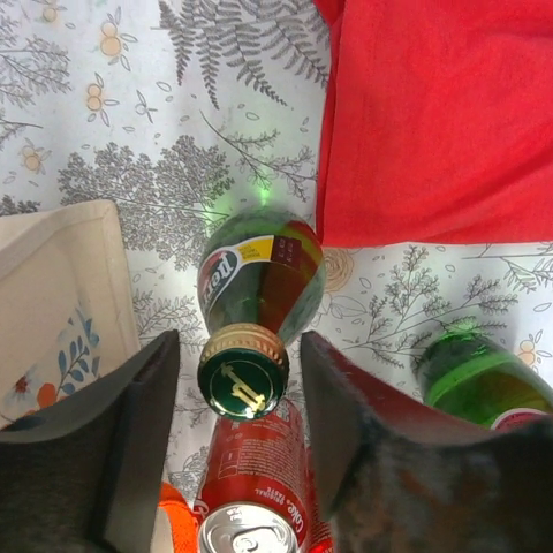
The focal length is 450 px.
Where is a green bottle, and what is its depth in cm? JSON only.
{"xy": [474, 380], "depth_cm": 25.2}
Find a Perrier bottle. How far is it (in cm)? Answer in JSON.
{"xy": [262, 271], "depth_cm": 19.2}
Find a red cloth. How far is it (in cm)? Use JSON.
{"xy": [463, 129], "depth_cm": 26.4}
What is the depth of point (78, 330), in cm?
27.3
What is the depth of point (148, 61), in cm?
28.6
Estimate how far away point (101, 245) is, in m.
0.315
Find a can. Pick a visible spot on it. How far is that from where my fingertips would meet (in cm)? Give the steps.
Where the fingertips would meet: pixel (239, 338), depth ≈ 14.9 cm
Can: pixel (251, 500), depth ≈ 23.5 cm
Forward = object depth − fingertip depth = 23.5 − 14.9 = 8.6 cm
Right of the fingertips ≈ 0.6 cm
Down from the fingertips ≈ 9.6 cm
Total distance = √(forward² + right² + down²) = √(8.6² + 0.6² + 9.6²) = 12.9 cm
